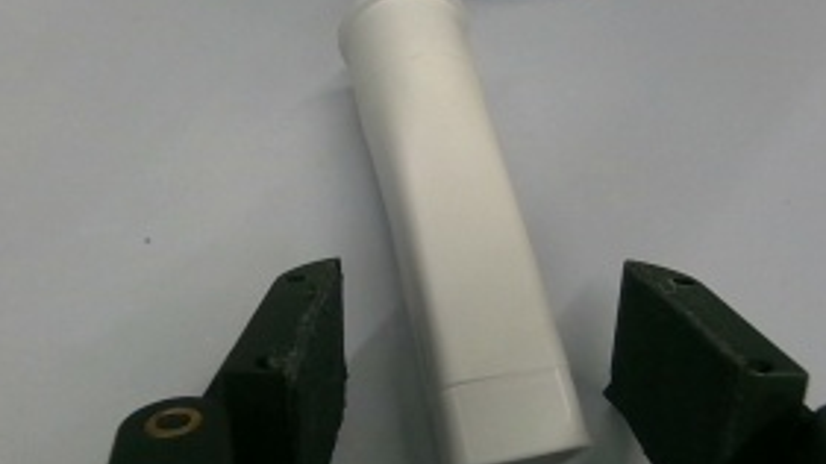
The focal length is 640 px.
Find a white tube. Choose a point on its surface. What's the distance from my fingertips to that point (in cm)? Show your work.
Where the fingertips would meet: at (480, 309), depth ≈ 11.4 cm
White tube: at (501, 394), depth ≈ 9.4 cm
Ahead = object depth − fingertip depth = 9.4 − 11.4 = -2.0 cm
Right of the fingertips ≈ 0.1 cm
Down from the fingertips ≈ 1.1 cm
Straight-line distance = √(ahead² + right² + down²) = √((-2.0)² + 0.1² + 1.1²) = 2.3 cm
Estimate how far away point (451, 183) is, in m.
0.109
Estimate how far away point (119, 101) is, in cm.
13.9
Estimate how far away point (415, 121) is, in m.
0.114
